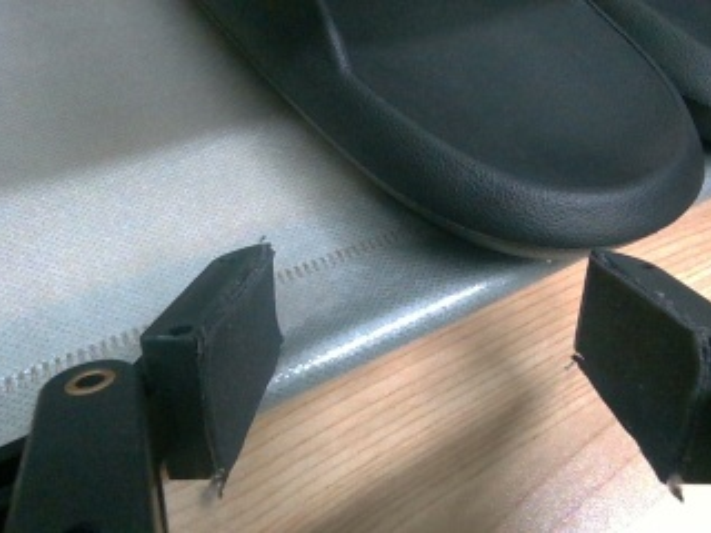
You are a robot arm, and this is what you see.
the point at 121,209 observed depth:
0.13 metres
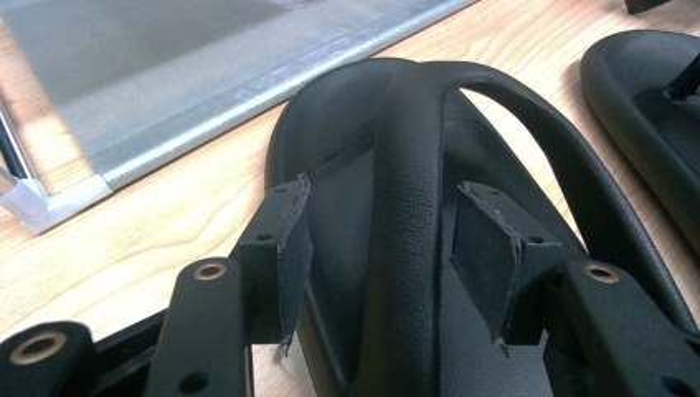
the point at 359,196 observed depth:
0.17 metres
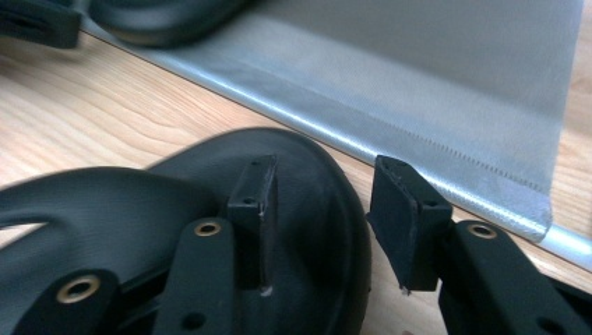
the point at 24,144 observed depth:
0.17 metres
